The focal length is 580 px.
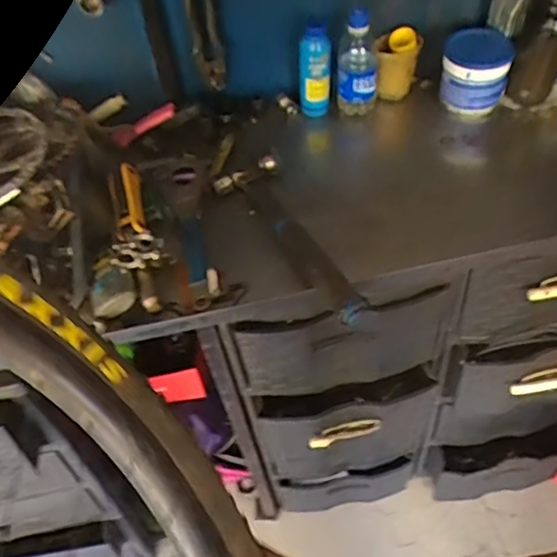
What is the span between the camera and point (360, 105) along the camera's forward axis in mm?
941

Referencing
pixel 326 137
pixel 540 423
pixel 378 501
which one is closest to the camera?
pixel 326 137

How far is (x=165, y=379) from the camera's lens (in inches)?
50.10

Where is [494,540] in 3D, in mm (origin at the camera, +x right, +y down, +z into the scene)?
(482, 583, 1284)

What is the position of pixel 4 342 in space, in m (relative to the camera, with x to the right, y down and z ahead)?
(-0.194, 0.045, 0.407)

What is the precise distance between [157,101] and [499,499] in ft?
3.70

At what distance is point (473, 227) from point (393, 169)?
299mm

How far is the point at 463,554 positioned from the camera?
126.7 centimetres

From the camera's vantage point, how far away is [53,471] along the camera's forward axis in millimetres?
1004

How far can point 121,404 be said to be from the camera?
47.7cm

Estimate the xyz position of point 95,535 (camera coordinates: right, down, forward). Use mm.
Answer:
(-358, 503, 1129)

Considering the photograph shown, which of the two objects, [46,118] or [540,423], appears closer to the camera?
[46,118]

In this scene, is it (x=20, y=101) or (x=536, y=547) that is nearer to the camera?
(x=20, y=101)

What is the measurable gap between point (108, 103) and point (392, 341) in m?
0.59

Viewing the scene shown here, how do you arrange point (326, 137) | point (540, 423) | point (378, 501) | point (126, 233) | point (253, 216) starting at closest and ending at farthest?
point (126, 233) < point (253, 216) < point (326, 137) < point (540, 423) < point (378, 501)

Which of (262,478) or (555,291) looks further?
(262,478)

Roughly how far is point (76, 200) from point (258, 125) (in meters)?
0.36

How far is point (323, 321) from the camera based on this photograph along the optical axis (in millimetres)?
765

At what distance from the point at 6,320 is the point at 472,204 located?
97.1 centimetres

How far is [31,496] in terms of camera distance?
1016 millimetres

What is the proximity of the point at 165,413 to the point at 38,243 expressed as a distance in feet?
1.03

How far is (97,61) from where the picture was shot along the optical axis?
2.994 feet

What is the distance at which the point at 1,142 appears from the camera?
0.78 meters
